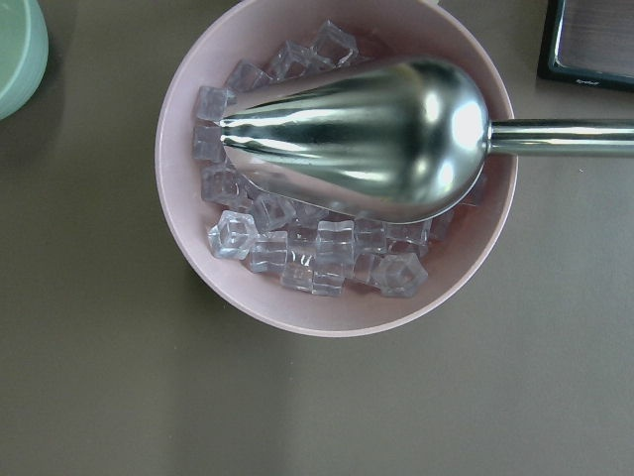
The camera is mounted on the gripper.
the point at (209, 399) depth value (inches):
13.8
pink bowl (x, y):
(189, 257)
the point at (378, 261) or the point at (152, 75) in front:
point at (378, 261)
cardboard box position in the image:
no cardboard box in this image
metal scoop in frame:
yes
